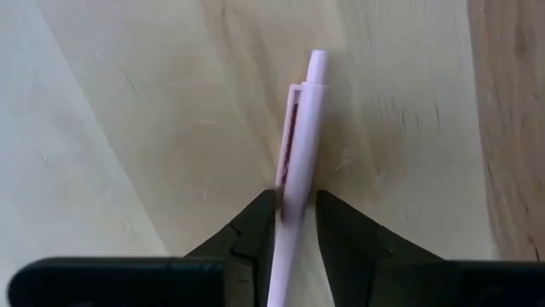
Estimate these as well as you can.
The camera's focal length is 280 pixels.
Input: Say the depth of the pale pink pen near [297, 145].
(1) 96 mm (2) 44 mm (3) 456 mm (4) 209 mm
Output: (1) 96 mm
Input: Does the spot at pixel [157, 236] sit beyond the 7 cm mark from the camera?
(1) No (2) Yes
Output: (2) Yes
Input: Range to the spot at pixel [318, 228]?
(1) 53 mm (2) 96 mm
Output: (2) 96 mm
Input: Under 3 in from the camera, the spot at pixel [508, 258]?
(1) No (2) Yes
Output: (1) No
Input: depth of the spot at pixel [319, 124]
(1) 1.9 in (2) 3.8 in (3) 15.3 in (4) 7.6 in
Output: (2) 3.8 in
